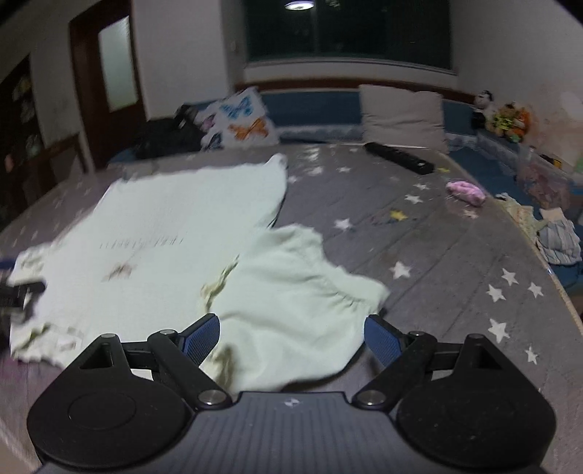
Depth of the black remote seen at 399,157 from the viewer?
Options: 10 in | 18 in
18 in
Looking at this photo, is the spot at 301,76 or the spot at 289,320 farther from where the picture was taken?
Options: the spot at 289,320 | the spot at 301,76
the spot at 301,76
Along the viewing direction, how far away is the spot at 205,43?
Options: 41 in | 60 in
60 in
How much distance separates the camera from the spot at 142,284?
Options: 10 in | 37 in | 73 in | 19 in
10 in
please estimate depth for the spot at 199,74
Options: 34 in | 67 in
67 in
